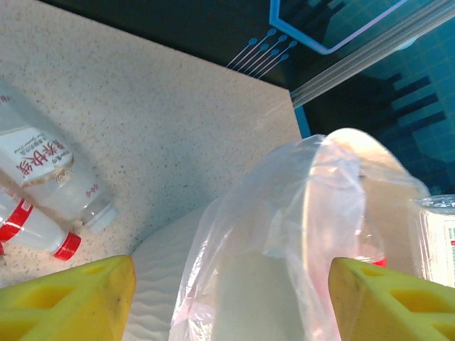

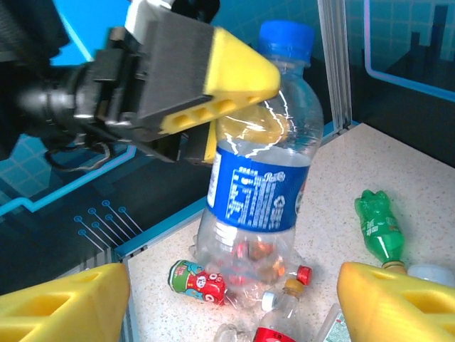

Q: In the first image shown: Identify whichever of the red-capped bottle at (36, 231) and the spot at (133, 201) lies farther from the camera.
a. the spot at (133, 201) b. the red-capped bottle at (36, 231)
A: a
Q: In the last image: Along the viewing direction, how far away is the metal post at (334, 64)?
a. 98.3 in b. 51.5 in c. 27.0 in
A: c
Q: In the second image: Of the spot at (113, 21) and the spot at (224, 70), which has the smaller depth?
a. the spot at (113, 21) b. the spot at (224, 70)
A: b
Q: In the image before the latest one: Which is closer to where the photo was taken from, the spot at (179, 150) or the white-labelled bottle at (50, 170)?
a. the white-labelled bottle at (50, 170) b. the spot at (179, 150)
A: a
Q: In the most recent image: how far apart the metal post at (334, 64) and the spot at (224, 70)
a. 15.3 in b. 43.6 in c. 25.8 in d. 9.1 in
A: c
